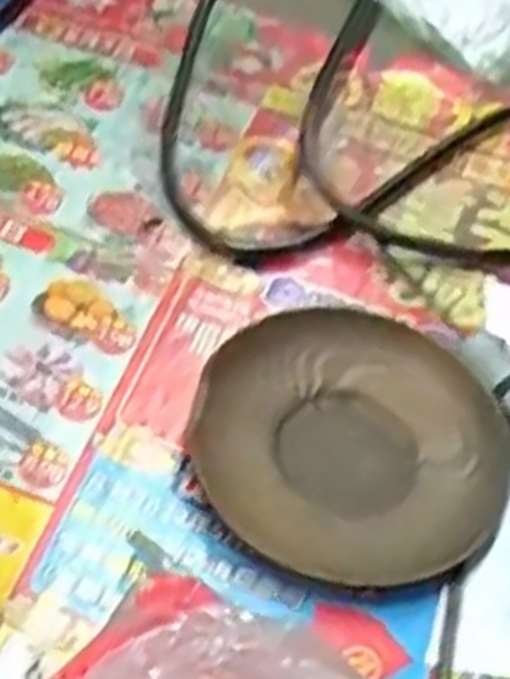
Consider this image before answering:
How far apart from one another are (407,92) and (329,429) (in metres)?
0.20

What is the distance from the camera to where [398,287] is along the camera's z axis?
1.526 ft

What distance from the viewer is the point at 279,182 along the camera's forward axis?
489mm

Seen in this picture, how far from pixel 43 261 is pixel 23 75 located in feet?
0.36

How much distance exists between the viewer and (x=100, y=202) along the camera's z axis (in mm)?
469

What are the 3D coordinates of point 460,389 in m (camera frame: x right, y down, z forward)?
(0.078, 0.020, 0.425)

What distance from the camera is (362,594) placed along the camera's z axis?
377 mm

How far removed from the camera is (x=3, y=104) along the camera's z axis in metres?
0.49

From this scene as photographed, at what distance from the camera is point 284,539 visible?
0.38 meters

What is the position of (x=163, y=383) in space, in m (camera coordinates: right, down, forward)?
(-0.035, 0.017, 0.417)

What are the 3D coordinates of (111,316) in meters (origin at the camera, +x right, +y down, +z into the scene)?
(-0.058, -0.009, 0.435)

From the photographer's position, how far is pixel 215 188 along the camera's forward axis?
48.2 centimetres

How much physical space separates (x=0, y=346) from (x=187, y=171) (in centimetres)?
12.2

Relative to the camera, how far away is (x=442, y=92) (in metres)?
0.54

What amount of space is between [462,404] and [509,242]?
10.0cm

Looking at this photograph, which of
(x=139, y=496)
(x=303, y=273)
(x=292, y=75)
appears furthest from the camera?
(x=292, y=75)

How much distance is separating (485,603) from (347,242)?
6.61 inches

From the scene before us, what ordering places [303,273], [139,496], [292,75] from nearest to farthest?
[139,496]
[303,273]
[292,75]

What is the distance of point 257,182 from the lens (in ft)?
1.60

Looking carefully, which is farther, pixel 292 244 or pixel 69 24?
pixel 69 24

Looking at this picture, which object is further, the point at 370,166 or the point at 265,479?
the point at 370,166

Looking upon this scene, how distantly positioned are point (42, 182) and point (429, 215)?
0.552ft
